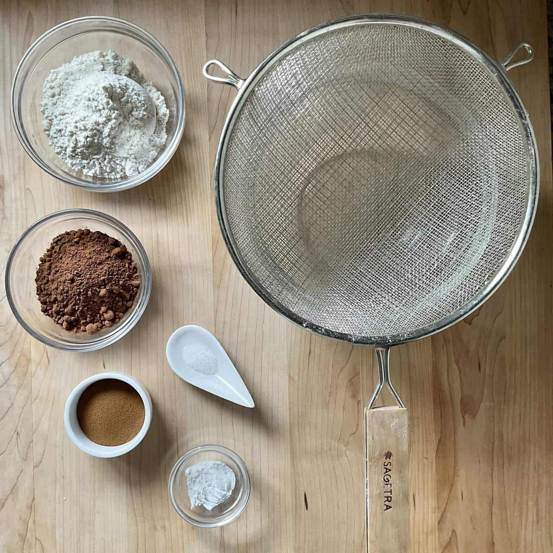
width of the glass bowl of cocoa powder @ x=84, y=279 (metres)? Number only. 0.105
What is the longest measurement of the white ceramic spoon @ x=207, y=382 (metres)? Number only. 0.080
In the real world, how wide is the powdered ingredient @ x=103, y=115 (metres)? Number only. 0.095
Can you tell whether the clear glass bowl @ x=77, y=46 is broader than 0.24 m? Yes or no? no
I'm about to grab the white ceramic spoon @ x=207, y=382. How wide is it (metres)? Number only. 0.036
